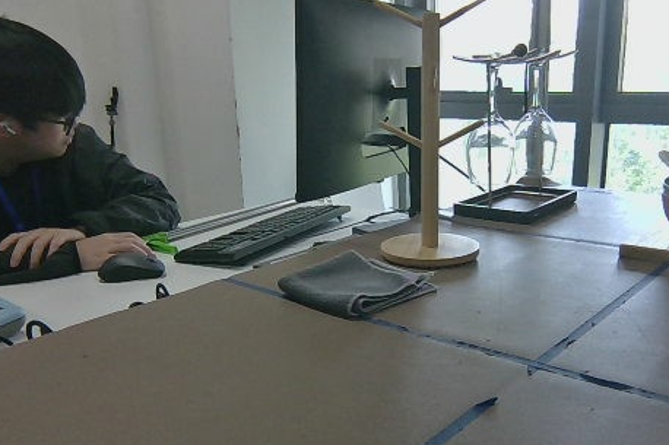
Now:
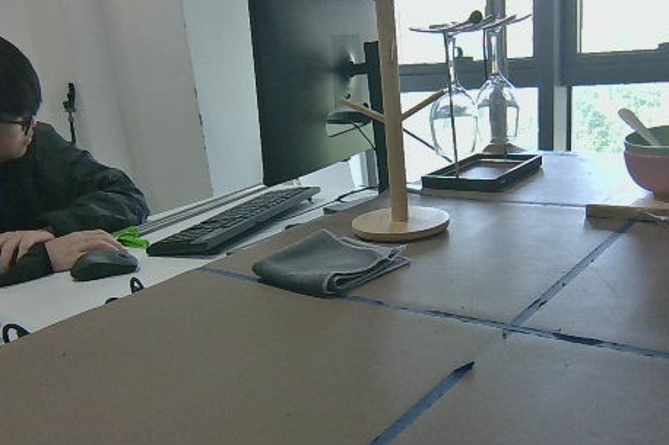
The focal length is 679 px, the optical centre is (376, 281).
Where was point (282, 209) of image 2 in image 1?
[312, 225]
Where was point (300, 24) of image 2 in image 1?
[344, 44]
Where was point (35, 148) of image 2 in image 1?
[75, 148]
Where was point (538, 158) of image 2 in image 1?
[572, 193]
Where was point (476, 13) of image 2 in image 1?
[521, 46]
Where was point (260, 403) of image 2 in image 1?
[276, 422]
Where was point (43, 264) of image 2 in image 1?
[72, 263]
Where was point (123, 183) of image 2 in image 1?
[157, 188]
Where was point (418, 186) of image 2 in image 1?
[449, 212]
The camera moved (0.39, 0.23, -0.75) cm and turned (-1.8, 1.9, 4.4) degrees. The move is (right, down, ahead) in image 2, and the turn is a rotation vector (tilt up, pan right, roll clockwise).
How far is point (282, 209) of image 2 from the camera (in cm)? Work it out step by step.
In image 1: (312, 225)
Lens distortion: small
Corrected for the turn = (312, 225) rotated by (1.8, -1.9, -4.4) degrees = (284, 209)
Shift in x = 284 - 282 = 2 px, too small to triangulate
Depth by eye ≈ 140.6 cm
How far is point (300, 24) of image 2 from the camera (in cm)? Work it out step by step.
In image 1: (344, 44)
Lens distortion: small
Corrected for the turn = (344, 44) rotated by (1.8, -1.9, -4.4) degrees = (302, 23)
Shift in x = 302 - 300 = 2 px, too small to triangulate
Depth by eye ≈ 106.4 cm
